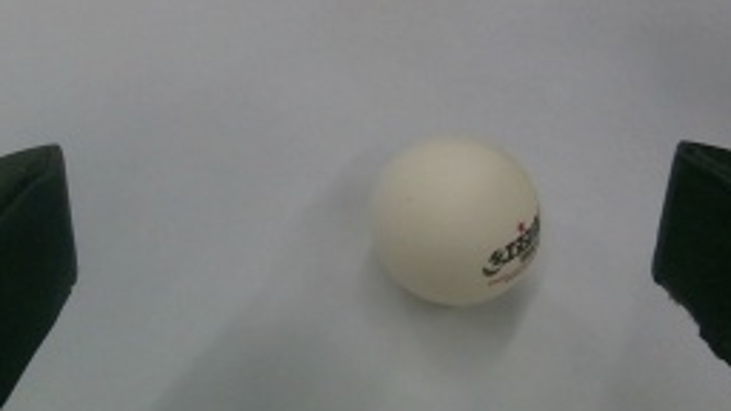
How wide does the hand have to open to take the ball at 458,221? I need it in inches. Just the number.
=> 1.4
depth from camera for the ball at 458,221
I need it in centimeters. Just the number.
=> 13.2
